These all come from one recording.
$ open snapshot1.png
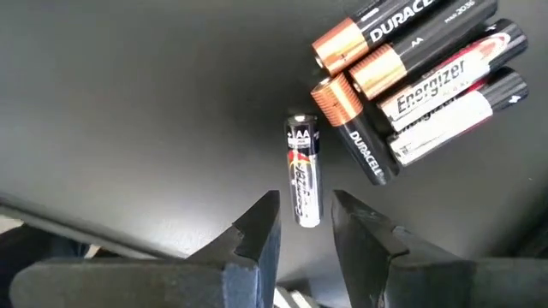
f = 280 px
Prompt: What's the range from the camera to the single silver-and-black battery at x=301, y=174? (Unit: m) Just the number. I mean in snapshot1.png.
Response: 0.120

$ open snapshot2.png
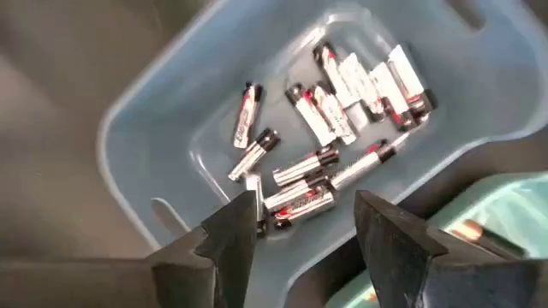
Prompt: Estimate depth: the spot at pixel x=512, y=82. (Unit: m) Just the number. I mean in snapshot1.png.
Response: 0.098

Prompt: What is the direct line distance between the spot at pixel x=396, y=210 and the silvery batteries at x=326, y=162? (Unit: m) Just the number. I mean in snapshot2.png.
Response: 0.105

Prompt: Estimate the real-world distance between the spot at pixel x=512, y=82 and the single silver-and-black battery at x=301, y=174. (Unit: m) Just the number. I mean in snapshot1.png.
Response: 0.084

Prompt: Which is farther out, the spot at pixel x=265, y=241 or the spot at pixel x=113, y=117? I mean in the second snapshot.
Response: spot at pixel x=265, y=241

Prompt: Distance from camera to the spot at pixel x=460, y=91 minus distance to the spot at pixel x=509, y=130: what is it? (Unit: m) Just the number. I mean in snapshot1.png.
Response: -0.024

